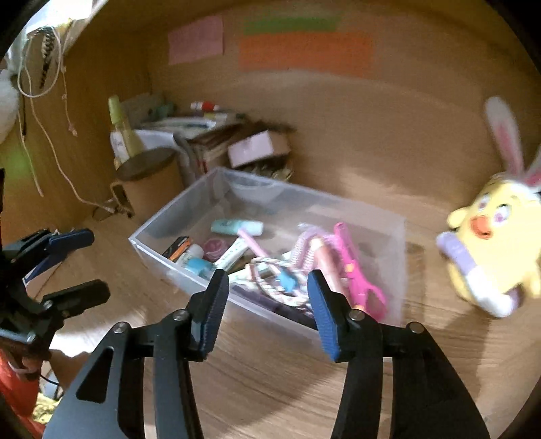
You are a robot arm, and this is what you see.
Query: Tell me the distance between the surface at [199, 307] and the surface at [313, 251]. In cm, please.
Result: 16.4 cm.
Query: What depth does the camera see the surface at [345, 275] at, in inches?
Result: 7.8 in.
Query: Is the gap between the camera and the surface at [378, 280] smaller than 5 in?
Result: No.
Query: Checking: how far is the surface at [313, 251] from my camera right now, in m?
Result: 0.225 m.
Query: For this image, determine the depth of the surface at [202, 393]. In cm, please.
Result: 14.2 cm.
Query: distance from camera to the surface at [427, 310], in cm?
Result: 18.6 cm.
